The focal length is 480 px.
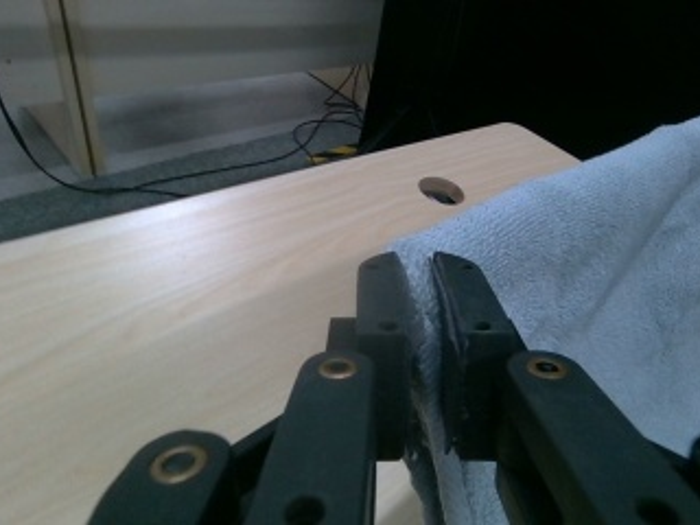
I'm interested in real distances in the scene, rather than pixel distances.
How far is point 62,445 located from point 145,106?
5.848 feet

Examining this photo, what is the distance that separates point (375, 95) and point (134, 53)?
0.709 m

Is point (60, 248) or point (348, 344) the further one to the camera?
point (60, 248)

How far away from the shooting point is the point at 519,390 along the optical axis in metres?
0.066

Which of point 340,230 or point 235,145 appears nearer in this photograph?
point 340,230

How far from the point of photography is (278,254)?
0.370 meters

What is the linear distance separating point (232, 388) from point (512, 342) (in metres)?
0.231

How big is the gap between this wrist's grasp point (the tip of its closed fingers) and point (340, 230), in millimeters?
298

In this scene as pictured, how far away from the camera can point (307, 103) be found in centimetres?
207.3

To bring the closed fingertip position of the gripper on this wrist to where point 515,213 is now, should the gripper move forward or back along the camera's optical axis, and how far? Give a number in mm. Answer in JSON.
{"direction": "forward", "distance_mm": 44}

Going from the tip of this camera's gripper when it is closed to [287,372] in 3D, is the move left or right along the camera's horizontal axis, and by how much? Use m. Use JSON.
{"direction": "left", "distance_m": 0.052}

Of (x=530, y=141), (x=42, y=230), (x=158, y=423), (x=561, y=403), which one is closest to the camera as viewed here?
(x=561, y=403)

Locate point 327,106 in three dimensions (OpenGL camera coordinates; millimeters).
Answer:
(-100, 693, -2110)

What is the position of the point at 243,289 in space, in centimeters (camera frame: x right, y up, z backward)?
(-7.4, -1.9, -33.7)

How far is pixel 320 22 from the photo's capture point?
1.717 meters

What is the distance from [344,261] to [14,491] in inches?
9.49

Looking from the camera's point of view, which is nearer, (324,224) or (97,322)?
(97,322)

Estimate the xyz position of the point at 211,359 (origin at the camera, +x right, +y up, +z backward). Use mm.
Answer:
(-84, -59, -291)

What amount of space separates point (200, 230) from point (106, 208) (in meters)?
1.117

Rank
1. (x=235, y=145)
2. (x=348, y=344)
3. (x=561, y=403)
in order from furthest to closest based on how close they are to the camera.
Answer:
(x=235, y=145), (x=348, y=344), (x=561, y=403)

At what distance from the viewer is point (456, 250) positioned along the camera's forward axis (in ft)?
0.430

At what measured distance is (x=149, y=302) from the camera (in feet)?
1.028

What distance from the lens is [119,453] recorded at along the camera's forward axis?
0.241m

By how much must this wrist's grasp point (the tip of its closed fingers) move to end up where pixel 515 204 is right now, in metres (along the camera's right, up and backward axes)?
(0.042, 0.027, -0.047)

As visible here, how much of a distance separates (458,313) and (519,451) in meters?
0.025

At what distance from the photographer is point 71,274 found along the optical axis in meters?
0.320

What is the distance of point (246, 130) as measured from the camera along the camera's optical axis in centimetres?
180.8
